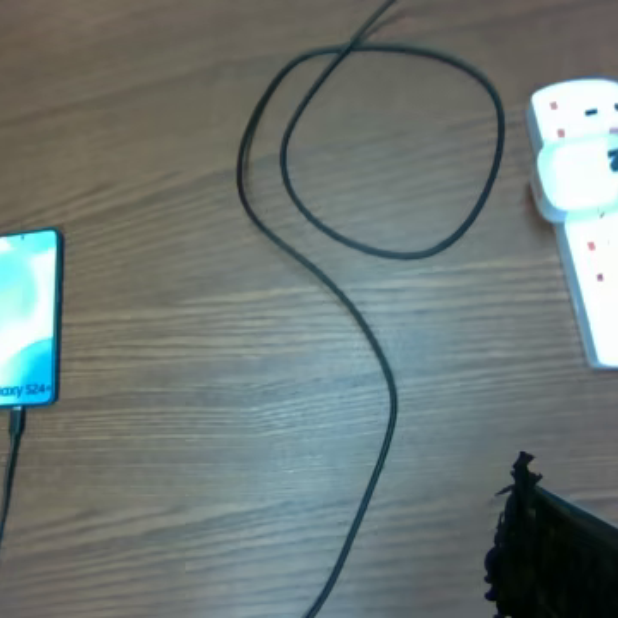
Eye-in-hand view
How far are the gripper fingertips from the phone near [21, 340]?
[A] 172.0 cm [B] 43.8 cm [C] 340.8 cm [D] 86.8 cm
[B] 43.8 cm
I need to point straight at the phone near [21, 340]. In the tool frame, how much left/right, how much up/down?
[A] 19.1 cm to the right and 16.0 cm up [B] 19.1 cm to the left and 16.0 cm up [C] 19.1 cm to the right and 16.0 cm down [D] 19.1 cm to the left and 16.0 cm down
[D] 19.1 cm to the left and 16.0 cm down
